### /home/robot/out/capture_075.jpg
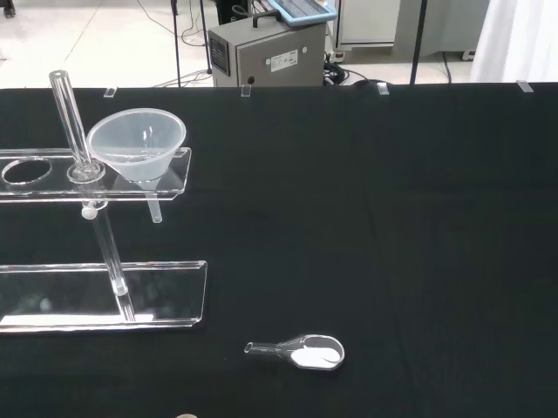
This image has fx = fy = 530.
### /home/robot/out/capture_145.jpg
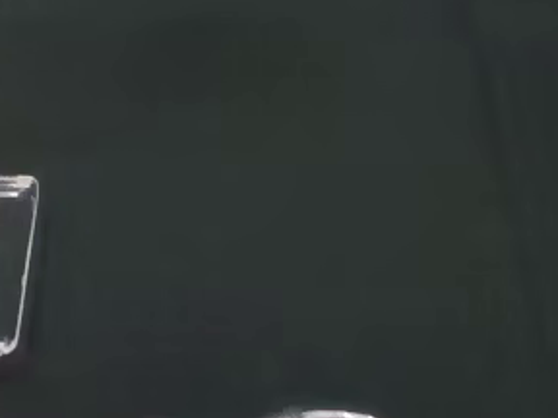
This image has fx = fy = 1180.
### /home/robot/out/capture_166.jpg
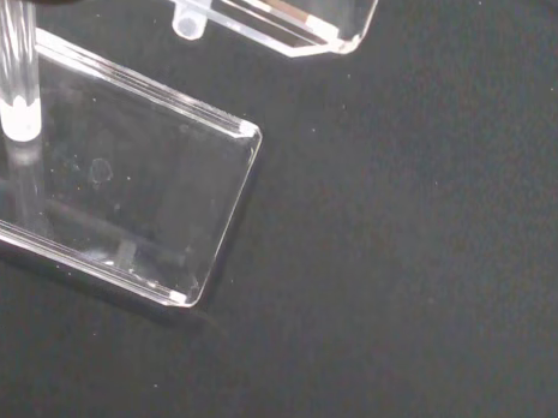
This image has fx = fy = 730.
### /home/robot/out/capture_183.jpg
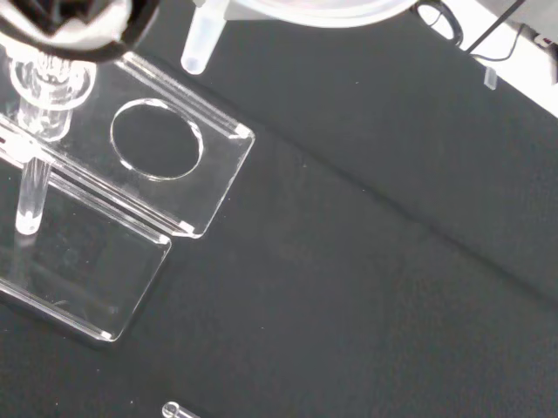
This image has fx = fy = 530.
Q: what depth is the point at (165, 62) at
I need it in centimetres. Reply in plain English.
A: 54.3 cm from the camera.
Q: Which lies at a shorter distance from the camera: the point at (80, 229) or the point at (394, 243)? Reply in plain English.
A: The point at (80, 229) is closer to the camera.
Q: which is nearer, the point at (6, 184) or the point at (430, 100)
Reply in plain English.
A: The point at (6, 184) is closer.
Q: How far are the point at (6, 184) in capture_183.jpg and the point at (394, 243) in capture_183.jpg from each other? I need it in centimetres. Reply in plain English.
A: It comes to 37.4 cm.
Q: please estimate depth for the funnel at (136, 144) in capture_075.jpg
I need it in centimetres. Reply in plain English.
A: 52.4 cm.
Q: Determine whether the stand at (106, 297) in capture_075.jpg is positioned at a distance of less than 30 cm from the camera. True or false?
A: false
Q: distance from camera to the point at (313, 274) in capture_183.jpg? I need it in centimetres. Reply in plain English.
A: Looks like 50.8 cm.
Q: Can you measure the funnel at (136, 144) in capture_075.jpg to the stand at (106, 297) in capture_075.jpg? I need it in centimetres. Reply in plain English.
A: Approximately 21.6 cm.
